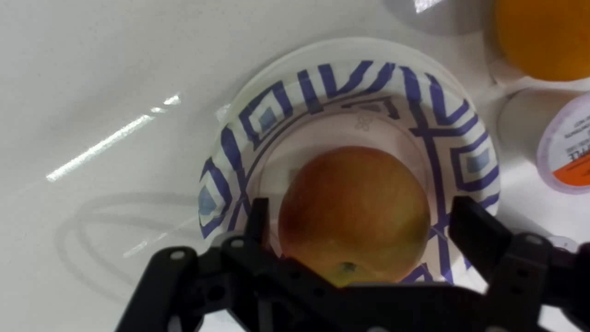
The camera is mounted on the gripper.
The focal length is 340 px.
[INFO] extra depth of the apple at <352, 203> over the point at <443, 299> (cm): 6
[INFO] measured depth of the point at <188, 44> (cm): 17
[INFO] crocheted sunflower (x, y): Crocheted sunflower not visible
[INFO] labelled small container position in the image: <567, 143>
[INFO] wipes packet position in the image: Not visible
